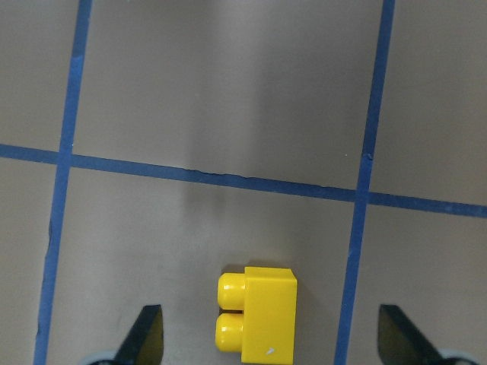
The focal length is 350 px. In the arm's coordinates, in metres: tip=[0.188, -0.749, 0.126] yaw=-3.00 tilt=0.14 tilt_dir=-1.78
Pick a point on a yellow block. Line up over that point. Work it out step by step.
Yellow block: at (261, 331)
Where the gripper would land: (255, 257)
Gap right in the image ≈ 0.002 m
Gap up in the image ≈ -0.047 m
Image right, in the arm's axes = (cos(yaw), sin(yaw)) = (cos(-3.00), sin(-3.00)) = (-0.990, -0.141)
Image up, in the arm's axes = (-sin(yaw), cos(yaw)) = (0.141, -0.990)
Move = gap right × image right + gap up × image up = 0.002 × (-0.990, -0.141) + (-0.047) × (0.141, -0.990) = (-0.009, 0.046) m
New position = tip + move = (0.188, -0.749) + (-0.009, 0.046) = (0.179, -0.703) m
Distance to move = √((-0.009)² + 0.046²) = 0.047 m
Already lined up (within 0.02 m)? 0.047 ≥ 0.02, so no
